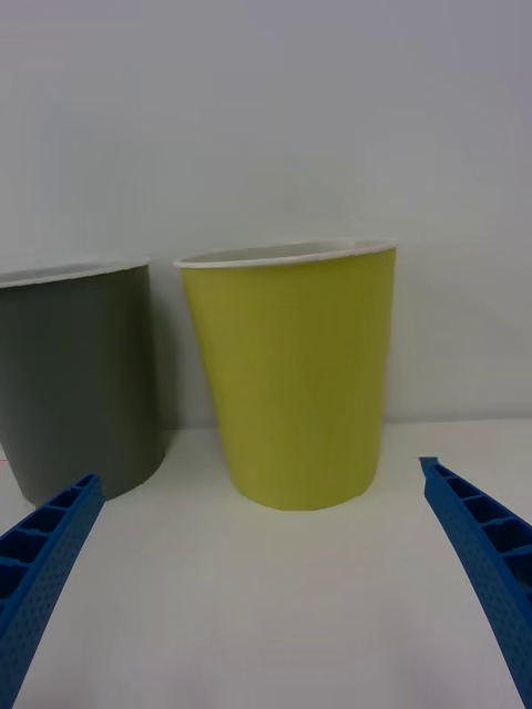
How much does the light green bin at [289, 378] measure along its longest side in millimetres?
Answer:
280
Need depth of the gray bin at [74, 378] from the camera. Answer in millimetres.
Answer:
390
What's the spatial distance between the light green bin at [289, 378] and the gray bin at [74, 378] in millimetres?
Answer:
195
